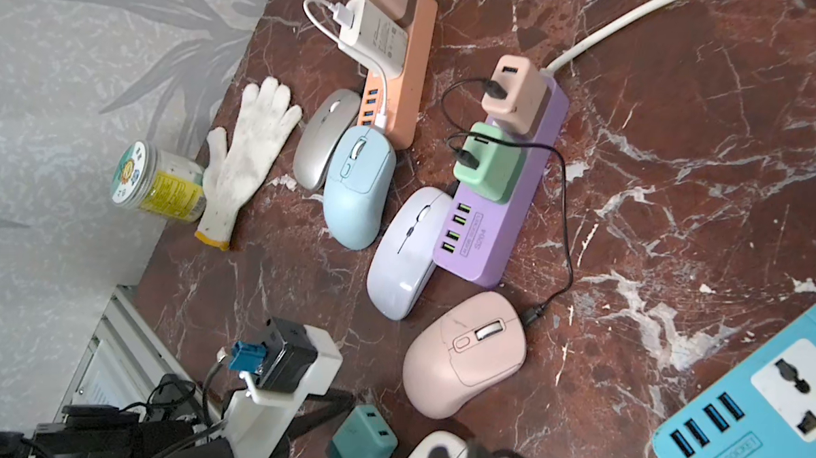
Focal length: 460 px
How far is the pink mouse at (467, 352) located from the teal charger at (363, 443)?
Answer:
0.113 m or so.
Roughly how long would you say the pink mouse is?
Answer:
Around 0.098 m long.
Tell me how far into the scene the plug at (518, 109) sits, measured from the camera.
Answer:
The camera is 0.315 m from the plug at (518, 109).
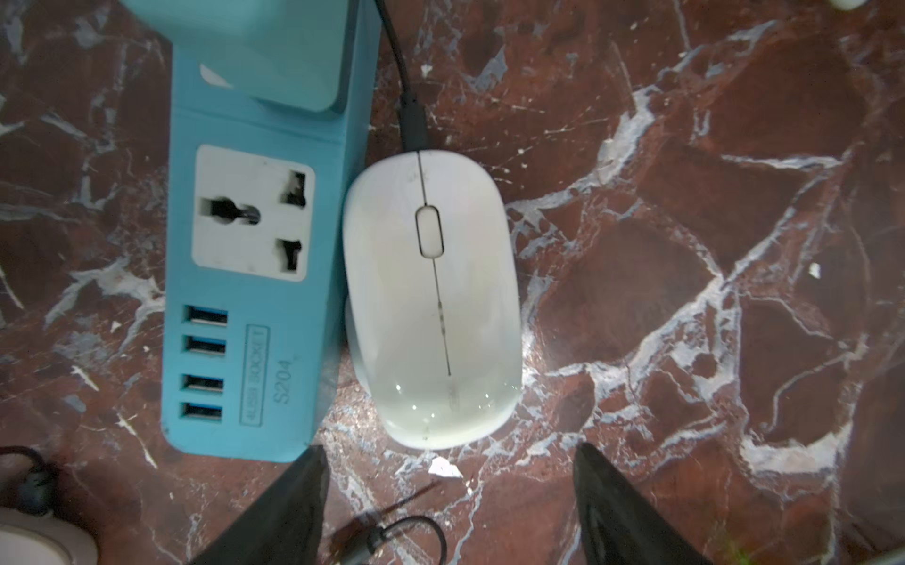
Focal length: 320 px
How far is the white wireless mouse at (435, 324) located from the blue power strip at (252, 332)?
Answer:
0.060 m or so.
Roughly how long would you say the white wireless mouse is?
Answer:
Around 0.104 m long.
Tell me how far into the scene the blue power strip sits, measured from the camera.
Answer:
The camera is 0.104 m from the blue power strip.
